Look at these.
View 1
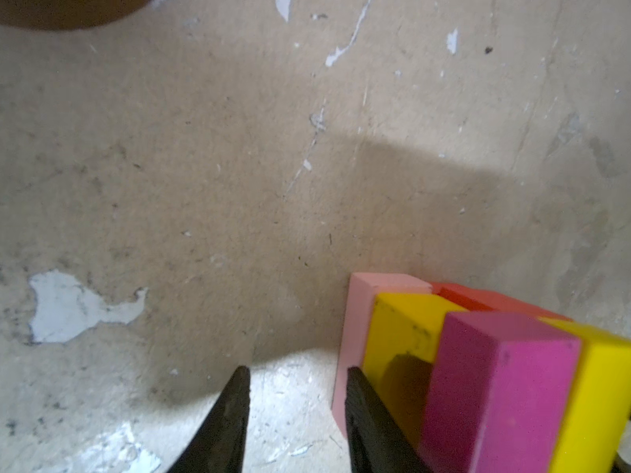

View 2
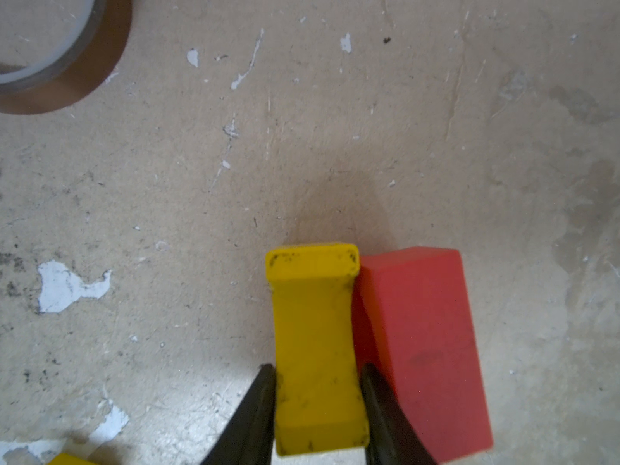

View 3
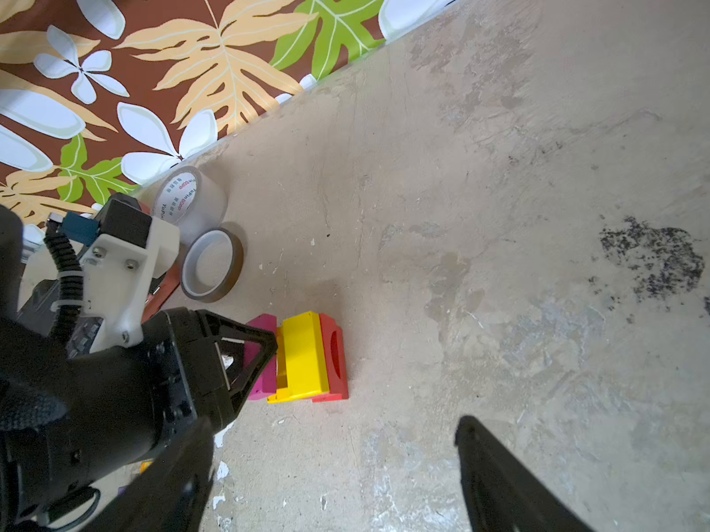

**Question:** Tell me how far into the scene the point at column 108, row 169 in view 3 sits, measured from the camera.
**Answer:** The camera is 51.5 centimetres from the point at column 108, row 169 in view 3.

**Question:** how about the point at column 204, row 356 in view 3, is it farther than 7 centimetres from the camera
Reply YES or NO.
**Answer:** YES.

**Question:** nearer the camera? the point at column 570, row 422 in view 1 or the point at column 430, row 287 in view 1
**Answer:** Closer: the point at column 570, row 422 in view 1

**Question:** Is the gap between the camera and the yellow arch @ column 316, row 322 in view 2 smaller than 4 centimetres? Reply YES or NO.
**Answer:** NO.

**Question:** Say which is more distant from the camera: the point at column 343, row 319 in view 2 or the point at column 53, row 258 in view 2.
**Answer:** The point at column 53, row 258 in view 2 sits farther back.

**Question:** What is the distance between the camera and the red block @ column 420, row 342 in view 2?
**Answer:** The camera is 7.9 centimetres from the red block @ column 420, row 342 in view 2.

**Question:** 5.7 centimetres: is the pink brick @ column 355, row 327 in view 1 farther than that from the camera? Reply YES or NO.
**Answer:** YES.

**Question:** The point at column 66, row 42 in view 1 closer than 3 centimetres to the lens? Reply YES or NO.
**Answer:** NO.

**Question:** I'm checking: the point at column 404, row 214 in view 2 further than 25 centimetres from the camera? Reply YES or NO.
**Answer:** NO.

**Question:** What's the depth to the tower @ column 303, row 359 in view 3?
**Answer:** 22.7 centimetres, roughly.

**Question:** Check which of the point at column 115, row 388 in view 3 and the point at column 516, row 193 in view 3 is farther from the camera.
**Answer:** The point at column 516, row 193 in view 3 is further.

